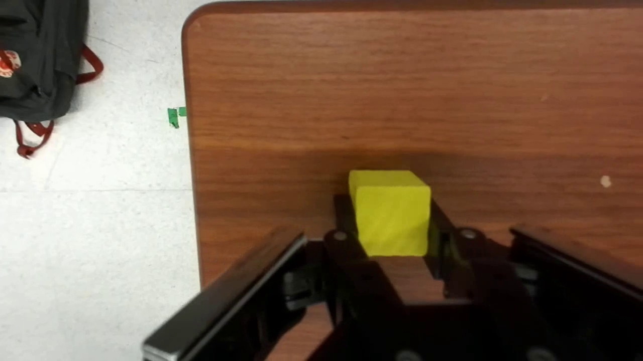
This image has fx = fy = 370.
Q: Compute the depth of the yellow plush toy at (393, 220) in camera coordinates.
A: 14.3 cm, roughly.
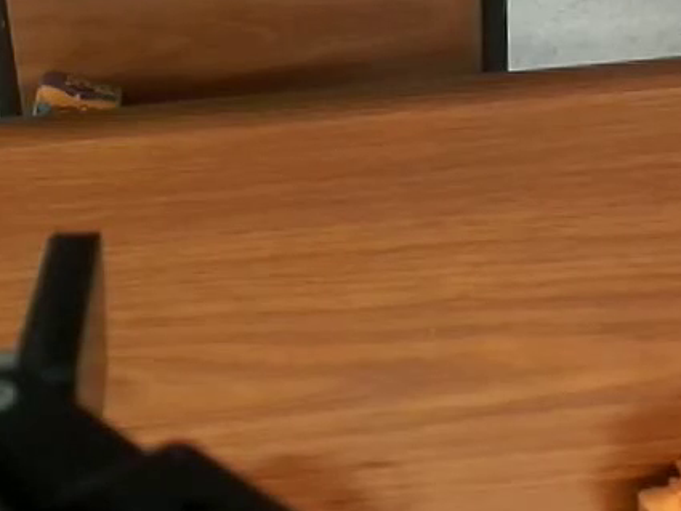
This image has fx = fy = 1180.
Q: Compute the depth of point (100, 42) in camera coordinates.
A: 114.0 cm, roughly.
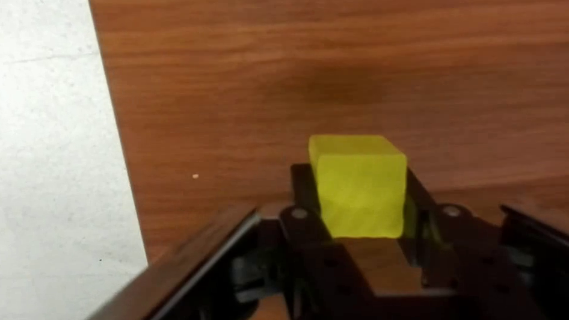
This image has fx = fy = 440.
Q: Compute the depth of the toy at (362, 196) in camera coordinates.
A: 14.4 cm, roughly.
